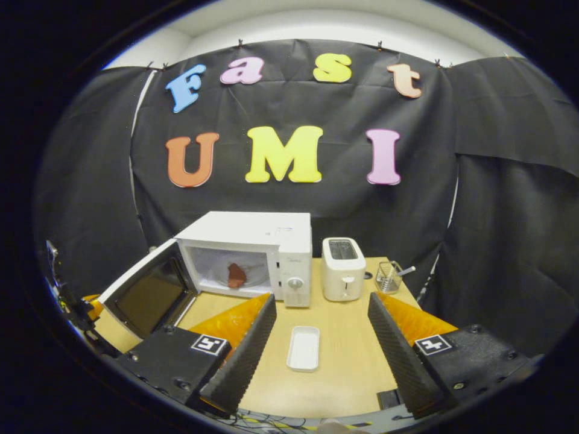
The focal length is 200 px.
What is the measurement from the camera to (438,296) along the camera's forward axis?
2.731 ft

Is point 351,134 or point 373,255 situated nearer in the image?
point 351,134

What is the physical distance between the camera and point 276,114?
2.739 ft

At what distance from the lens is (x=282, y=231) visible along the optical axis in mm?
592

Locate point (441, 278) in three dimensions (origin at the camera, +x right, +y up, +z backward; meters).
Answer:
(0.903, -0.421, -0.841)

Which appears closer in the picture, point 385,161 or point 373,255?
point 385,161

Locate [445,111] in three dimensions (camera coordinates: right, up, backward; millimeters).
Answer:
(804, 669, -629)

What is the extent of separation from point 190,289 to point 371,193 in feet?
2.94

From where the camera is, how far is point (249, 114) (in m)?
0.84

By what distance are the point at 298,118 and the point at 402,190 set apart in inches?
25.90

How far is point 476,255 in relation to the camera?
22.82 inches

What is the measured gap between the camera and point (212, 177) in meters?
0.92

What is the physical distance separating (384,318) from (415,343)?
0.126 ft

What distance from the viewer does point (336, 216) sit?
92.6 centimetres

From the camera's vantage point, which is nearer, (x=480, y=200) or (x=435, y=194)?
(x=480, y=200)

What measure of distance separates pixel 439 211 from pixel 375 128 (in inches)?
23.85

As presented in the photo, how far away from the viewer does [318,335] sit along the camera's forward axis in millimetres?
420

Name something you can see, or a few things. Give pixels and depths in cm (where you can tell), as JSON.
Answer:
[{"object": "white tray", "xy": [303, 348], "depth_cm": 38.3}, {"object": "food", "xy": [235, 274], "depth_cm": 65.5}, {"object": "microwave", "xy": [254, 254]}]
